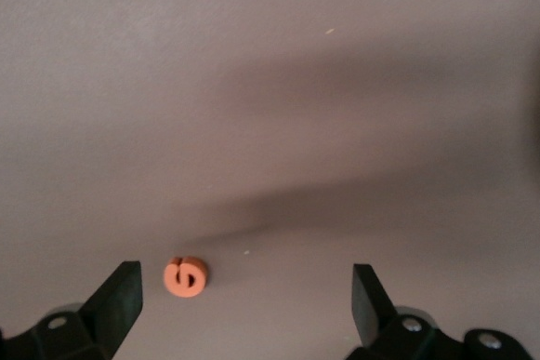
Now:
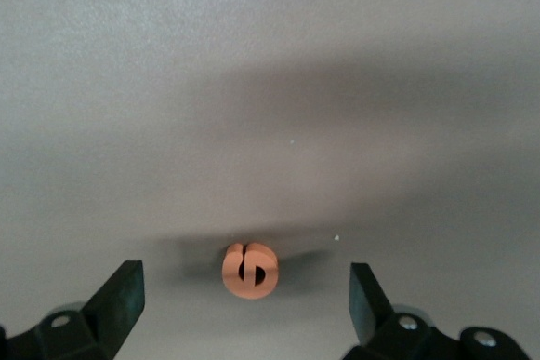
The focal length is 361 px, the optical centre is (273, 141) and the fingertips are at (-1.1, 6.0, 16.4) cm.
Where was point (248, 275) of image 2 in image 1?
[183, 280]
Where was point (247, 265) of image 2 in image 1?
[182, 273]
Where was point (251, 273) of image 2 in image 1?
[185, 279]
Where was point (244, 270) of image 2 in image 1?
[180, 276]
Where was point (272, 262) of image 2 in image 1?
[201, 271]
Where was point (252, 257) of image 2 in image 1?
[185, 267]
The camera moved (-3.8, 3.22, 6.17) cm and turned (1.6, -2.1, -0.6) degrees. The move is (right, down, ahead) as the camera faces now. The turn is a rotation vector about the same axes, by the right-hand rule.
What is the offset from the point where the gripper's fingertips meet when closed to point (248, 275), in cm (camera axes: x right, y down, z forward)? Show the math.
In image 1: (183, 280)
Lens distortion: small
With the camera's turn undone = (183, 280) rotated by (-1.6, 2.1, 0.6) degrees = (195, 290)
Disparity in x = 195 - 248 = -53 px
Pixels from centre = 195 - 273 = -78 px
Depth = (focal length * move right - pixels from centre * move ahead) / disparity = (361 * (-3.8) - (-78) * 6.17) / (-53) = (-1371.8 - (-481.26)) / (-53) = -890.54 / (-53) = 16.8 cm
Right of the camera = (x - centre x) * depth / focal length = (248 - 273) * 16.8 / 361 = -1.2 cm
Down from the camera = (y - centre y) * depth / focal length = (275 - 141) * 16.8 / 361 = 6.2 cm
From the fingertips = (right, down, depth) - fingertips = (-1.2, 6.2, 16.8) - (-1.1, 6.0, 16.4) = (-0.1, 0.2, 0.4) cm
Between the fingers? yes
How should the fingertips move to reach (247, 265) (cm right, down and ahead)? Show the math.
In image 1: (182, 273)
Lens distortion: small
With the camera's turn undone = (182, 273) rotated by (-1.6, 2.1, 0.6) degrees = (194, 282)
Disparity in x = 194 - 247 = -53 px
Pixels from centre = 194 - 273 = -79 px
Depth = (focal length * move right - pixels from centre * move ahead) / disparity = (361 * (-3.8) - (-79) * 6.17) / (-53) = (-1371.8 - (-487.43)) / (-53) = -884.37 / (-53) = 16.7 cm
Right of the camera = (x - centre x) * depth / focal length = (247 - 273) * 16.7 / 361 = -1.2 cm
Down from the camera = (y - centre y) * depth / focal length = (265 - 141) * 16.7 / 361 = 5.7 cm
From the fingertips = (right, down, depth) - fingertips = (-1.2, 5.7, 16.7) - (-1.1, 6.0, 16.4) = (-0.1, -0.3, 0.3) cm
Between the fingers? yes
